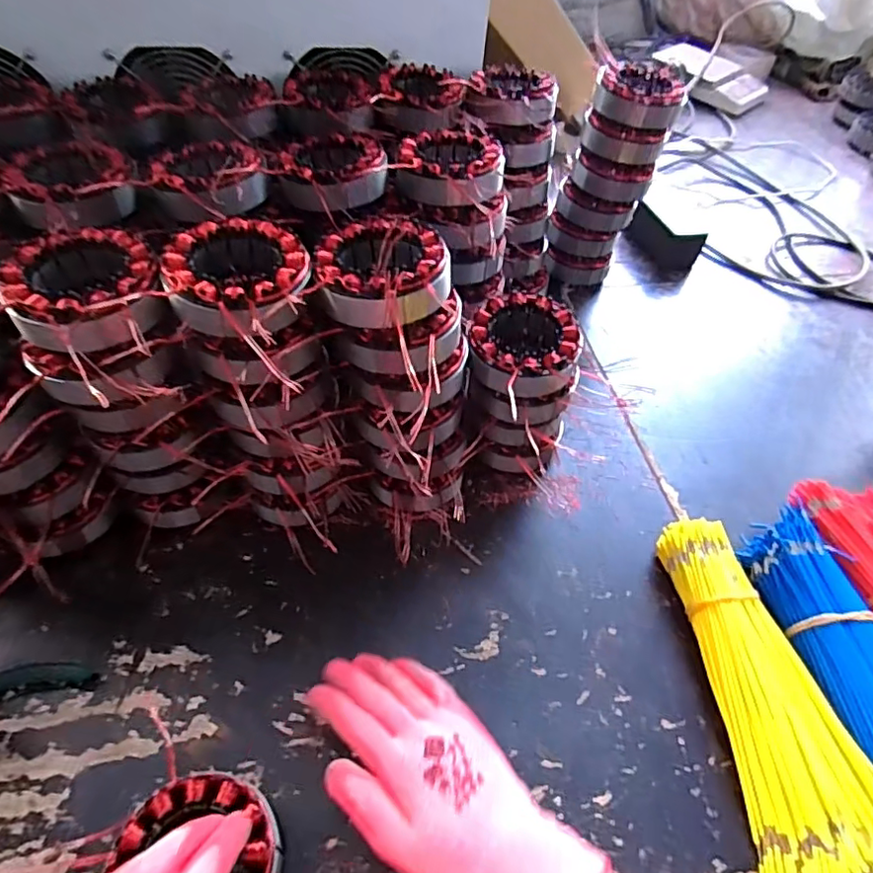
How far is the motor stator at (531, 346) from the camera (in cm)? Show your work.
Edge pixels: (469, 345), (581, 345)
Real span ≈ 8.7 cm
Span in pixels = 581 - 469 = 112 px
Focal length ≈ 580 px
Distance = focal length · real span / span in pixels = 580 · 8.7 / 112 = 45.1 cm
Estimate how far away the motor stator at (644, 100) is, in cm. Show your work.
Edge pixels: (593, 96), (685, 95)
Real span ≈ 9.5 cm
Span in pixels = √((685 - 593)² + (96 - 95)²) = 92 px
Distance = focal length · real span / span in pixels = 580 · 9.5 / 92 = 59.9 cm
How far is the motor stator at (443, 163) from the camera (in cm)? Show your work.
Edge pixels: (393, 168), (504, 168)
Real span ≈ 9.4 cm
Span in pixels = 504 - 393 = 111 px
Distance = focal length · real span / span in pixels = 580 · 9.4 / 111 = 49.1 cm
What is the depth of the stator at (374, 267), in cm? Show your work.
Edge pixels: (314, 273), (451, 273)
Real span ≈ 9.0 cm
Span in pixels = 451 - 314 = 137 px
Distance = focal length · real span / span in pixels = 580 · 9.0 / 137 = 38.1 cm
